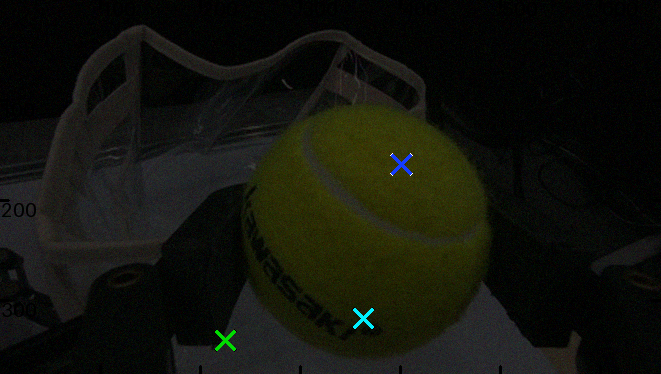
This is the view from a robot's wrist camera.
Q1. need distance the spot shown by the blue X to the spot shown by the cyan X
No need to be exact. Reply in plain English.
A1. The Euclidean distance from the spot shown by the blue X to the spot shown by the cyan X measures 0.03 metres.

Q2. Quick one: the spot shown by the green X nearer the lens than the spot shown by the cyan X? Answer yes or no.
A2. no

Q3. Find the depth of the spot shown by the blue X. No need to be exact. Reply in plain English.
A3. In this image, the depth of the spot shown by the blue X is roughly 0.07 metres.

